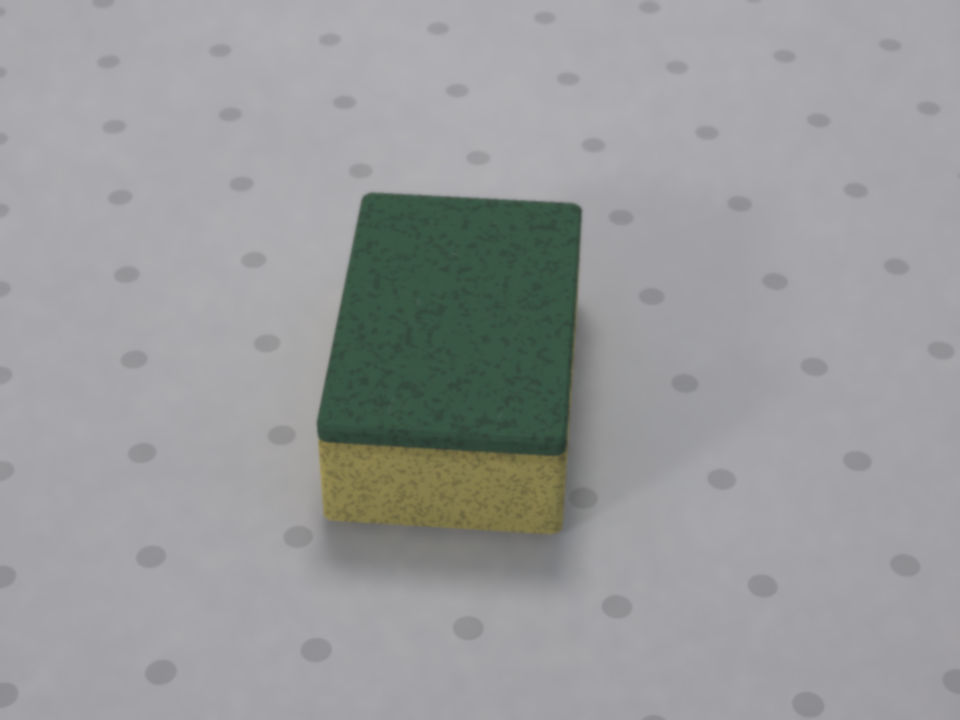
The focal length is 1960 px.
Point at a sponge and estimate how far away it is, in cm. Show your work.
Location: (453, 365)
Opposite edges: (330, 354), (572, 369)
Span in the image = sqrt((572 - 330)**2 + (369 - 354)**2) = 242 px
True span ~ 6.0 cm
Depth = focal length * true span / span in the image = 1960 * 6.0 / 242 = 48.6 cm
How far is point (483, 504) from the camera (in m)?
0.480
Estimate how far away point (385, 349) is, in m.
0.487
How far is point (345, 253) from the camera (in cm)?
56.8
